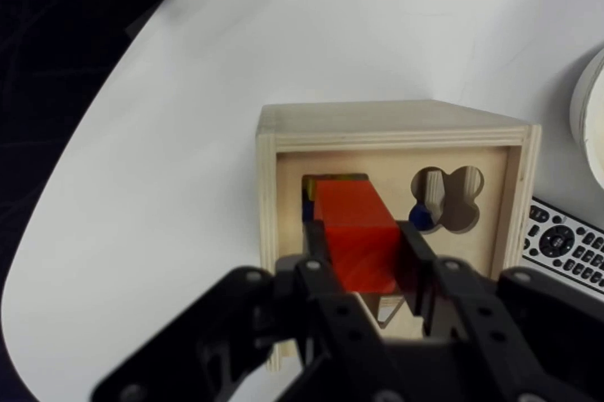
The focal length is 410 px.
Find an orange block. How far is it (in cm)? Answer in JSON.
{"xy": [362, 230], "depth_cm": 15.0}
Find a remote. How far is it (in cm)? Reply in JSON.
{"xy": [568, 246], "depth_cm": 35.5}
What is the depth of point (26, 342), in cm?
39.1
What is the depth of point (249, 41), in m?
0.31
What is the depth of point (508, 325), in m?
0.09
